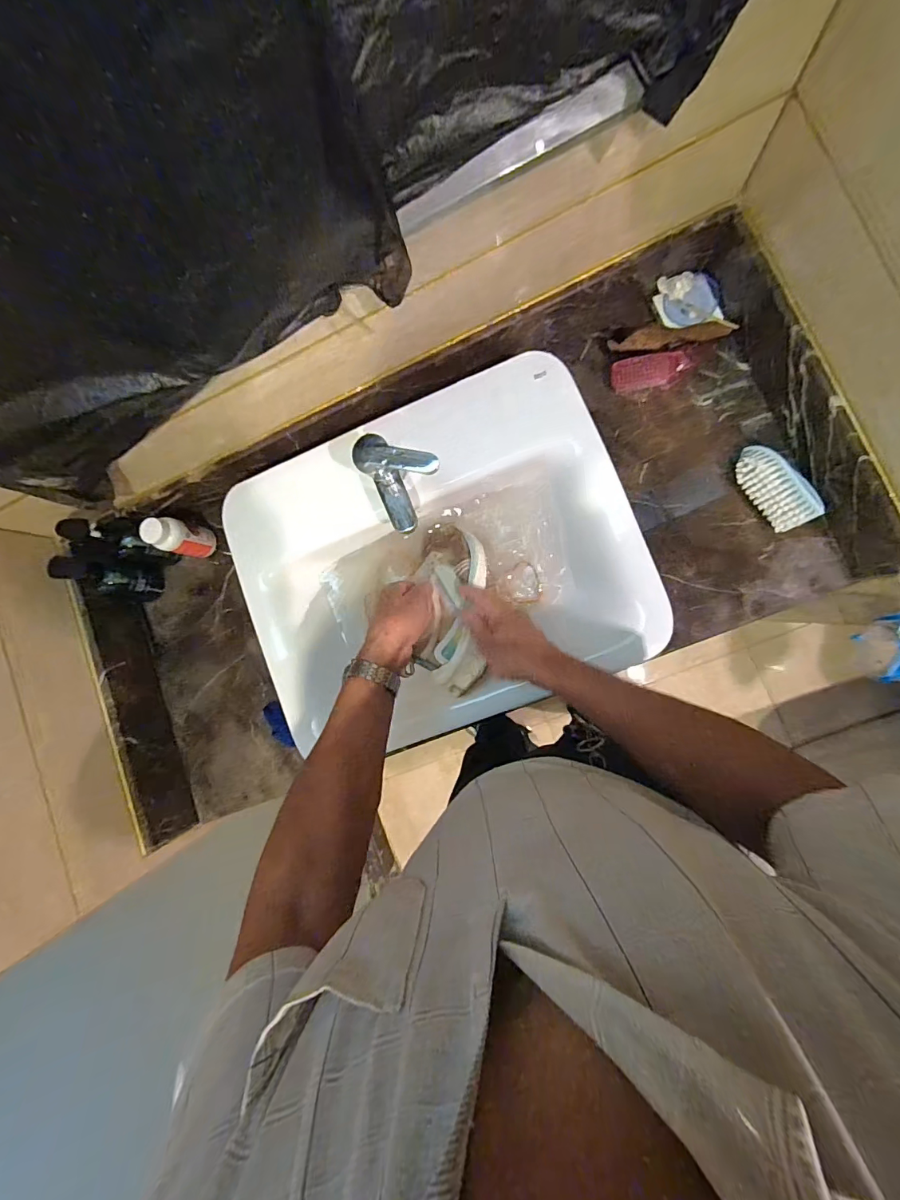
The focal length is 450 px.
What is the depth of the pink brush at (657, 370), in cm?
66.7
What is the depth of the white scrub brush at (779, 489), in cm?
63.0
